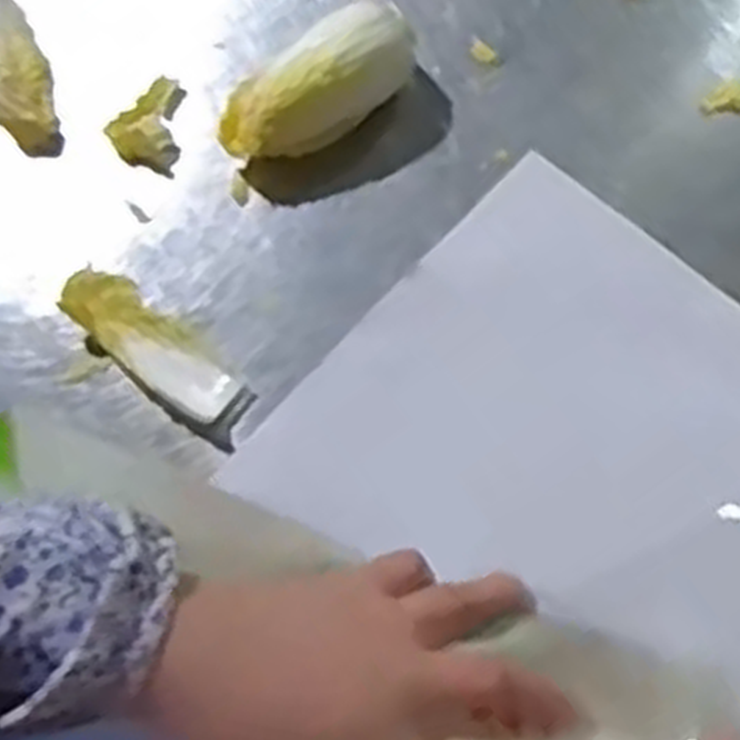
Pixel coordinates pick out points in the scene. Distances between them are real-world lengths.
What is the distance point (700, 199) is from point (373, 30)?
197 mm

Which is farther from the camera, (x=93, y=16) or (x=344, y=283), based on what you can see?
(x=93, y=16)

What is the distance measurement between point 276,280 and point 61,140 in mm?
151

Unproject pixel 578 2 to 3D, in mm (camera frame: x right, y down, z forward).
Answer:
(120, -213, 692)

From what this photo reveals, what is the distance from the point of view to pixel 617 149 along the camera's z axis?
666mm

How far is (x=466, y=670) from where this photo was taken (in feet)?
1.462

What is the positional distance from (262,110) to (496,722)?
1.090 feet

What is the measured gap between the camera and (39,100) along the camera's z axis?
67.9 centimetres

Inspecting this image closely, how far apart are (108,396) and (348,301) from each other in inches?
5.23

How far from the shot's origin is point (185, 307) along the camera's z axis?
2.136 feet

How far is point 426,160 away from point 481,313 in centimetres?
10.0

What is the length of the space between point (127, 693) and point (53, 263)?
30.2cm

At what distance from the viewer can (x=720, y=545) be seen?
570mm

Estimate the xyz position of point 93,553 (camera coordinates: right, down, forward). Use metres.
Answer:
(-0.099, 0.065, 0.444)

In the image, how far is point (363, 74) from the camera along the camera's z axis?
0.640 meters

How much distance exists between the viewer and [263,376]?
636 mm

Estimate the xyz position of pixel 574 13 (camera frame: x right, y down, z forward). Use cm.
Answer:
(11.8, -20.5, 69.0)

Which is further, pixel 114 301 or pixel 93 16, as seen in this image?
pixel 93 16

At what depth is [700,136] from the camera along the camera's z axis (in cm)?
66.1

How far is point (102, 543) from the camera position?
447 mm
